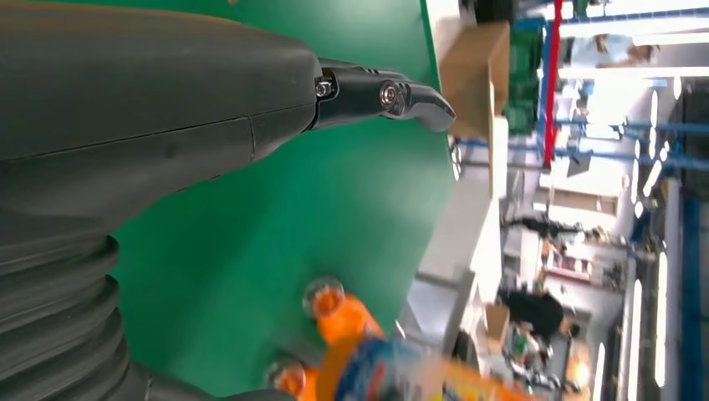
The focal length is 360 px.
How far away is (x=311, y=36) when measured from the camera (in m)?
0.46
